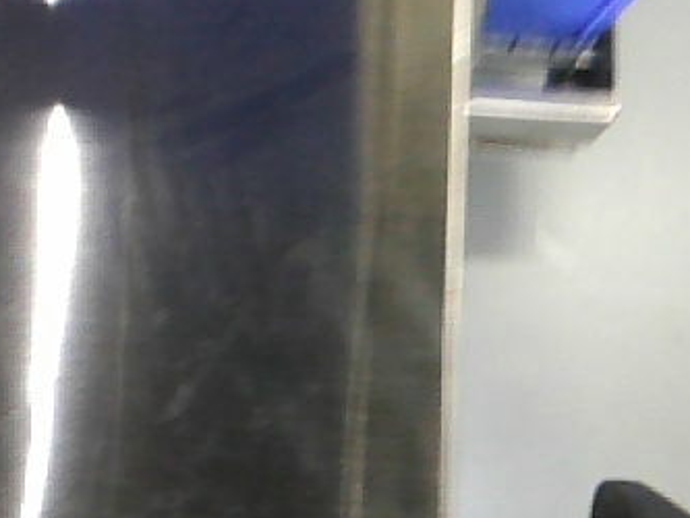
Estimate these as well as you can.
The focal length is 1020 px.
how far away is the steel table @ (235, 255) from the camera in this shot 293 mm
